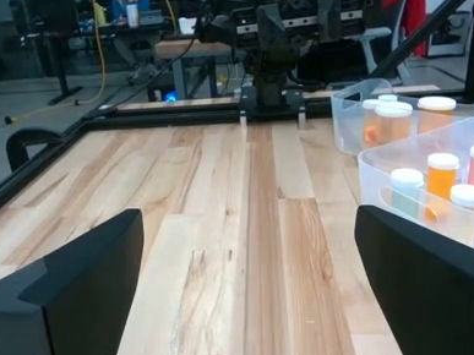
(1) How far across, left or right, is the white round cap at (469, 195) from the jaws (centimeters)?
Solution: Right by 20.0 centimeters.
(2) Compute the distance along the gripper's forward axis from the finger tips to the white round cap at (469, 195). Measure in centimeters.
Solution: 19.5 centimeters.
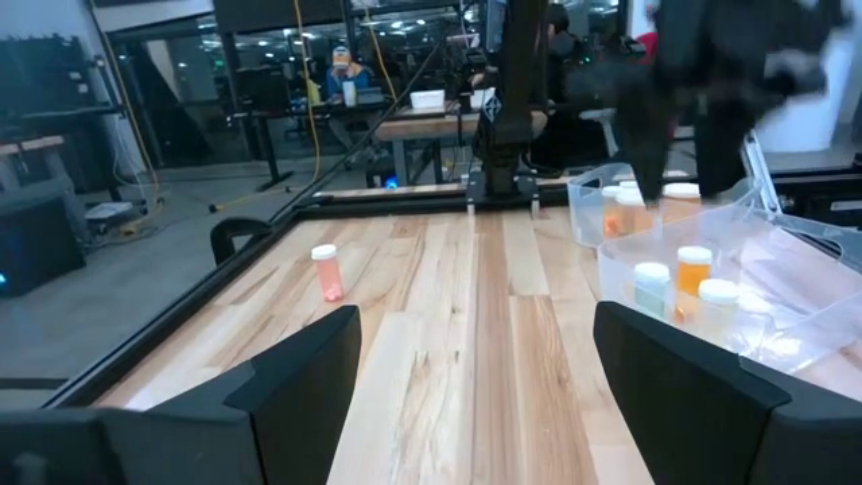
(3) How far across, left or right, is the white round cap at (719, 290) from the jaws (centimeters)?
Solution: Right by 20.1 centimeters.
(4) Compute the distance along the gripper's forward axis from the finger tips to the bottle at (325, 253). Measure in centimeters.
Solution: 35.1 centimeters.
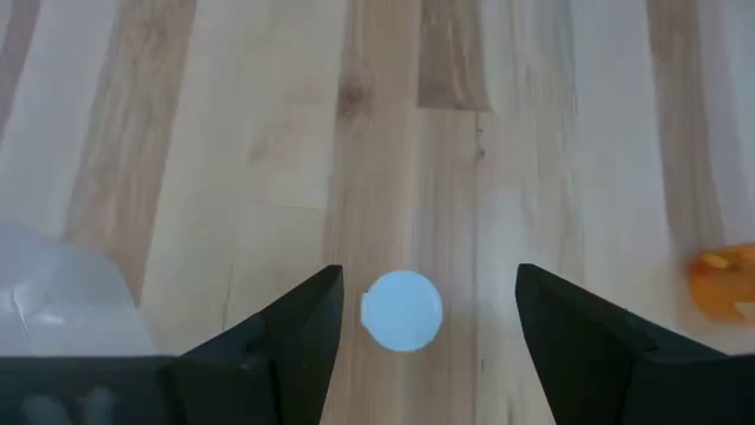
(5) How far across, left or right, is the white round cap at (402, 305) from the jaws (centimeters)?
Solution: Left by 0.3 centimeters.
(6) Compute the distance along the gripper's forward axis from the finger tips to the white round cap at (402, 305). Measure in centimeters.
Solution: 1.2 centimeters.
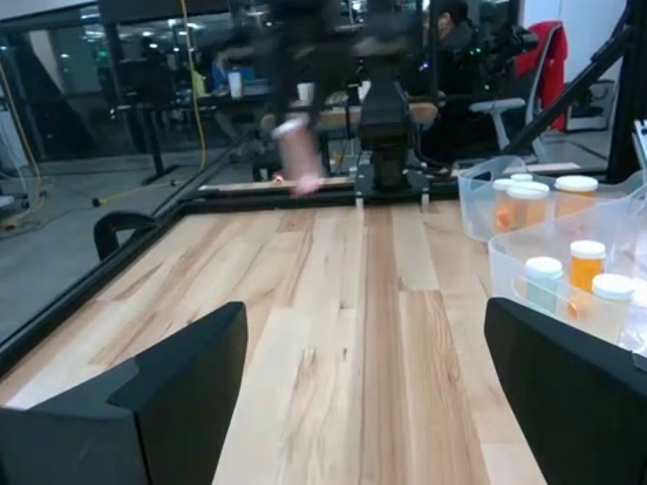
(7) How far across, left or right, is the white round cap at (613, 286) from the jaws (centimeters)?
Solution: Right by 20.0 centimeters.
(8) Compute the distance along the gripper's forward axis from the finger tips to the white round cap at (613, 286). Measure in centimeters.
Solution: 19.6 centimeters.
